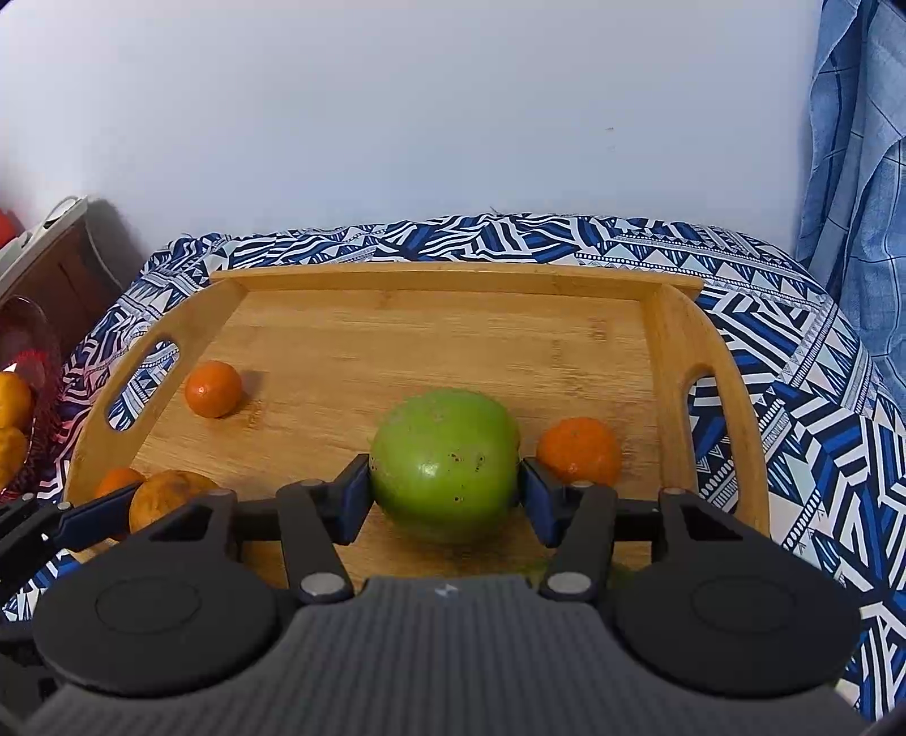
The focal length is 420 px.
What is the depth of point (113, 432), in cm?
20.7
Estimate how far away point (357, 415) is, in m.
0.215
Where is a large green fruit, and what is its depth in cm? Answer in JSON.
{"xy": [444, 462], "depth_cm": 11.6}
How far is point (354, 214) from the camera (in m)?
0.455
